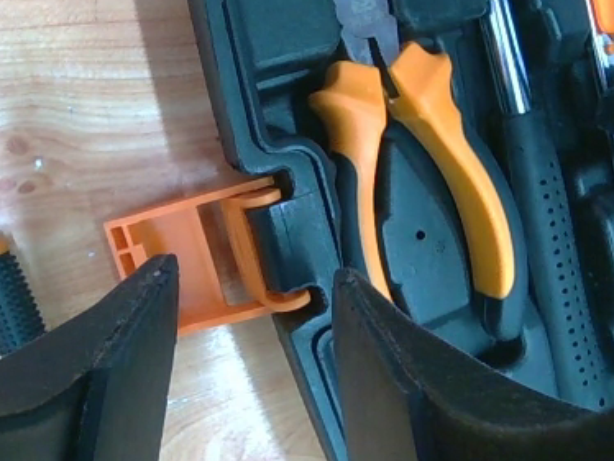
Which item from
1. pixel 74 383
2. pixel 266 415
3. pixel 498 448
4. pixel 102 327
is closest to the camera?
pixel 498 448

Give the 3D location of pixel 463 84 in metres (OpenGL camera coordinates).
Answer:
(0.048, 0.045, -0.199)

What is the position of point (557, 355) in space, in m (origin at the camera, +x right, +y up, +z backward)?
(0.079, -0.039, -0.212)

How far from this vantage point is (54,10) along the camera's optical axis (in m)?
0.165

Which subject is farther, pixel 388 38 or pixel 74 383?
pixel 388 38

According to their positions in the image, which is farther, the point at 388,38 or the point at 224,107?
the point at 388,38

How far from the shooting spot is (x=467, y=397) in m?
0.077

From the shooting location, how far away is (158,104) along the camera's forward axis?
0.177m

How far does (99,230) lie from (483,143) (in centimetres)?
11.3

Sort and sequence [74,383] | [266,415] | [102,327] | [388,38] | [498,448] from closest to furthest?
1. [498,448]
2. [74,383]
3. [102,327]
4. [388,38]
5. [266,415]

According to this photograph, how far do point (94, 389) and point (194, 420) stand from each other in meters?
0.120

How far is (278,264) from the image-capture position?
0.530ft

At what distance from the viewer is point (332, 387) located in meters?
0.168

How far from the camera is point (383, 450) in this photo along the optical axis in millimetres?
88

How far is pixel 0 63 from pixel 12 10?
0.014m

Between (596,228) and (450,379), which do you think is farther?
(596,228)

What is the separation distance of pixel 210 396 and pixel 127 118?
0.085 meters

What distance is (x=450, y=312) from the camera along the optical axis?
0.196m

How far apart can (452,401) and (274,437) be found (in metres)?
0.136

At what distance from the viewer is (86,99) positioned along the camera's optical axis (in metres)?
0.170

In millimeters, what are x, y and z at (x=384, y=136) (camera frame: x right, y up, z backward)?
(22, 27, -182)

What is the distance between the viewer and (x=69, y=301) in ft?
0.570

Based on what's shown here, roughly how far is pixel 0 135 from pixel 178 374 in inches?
3.29
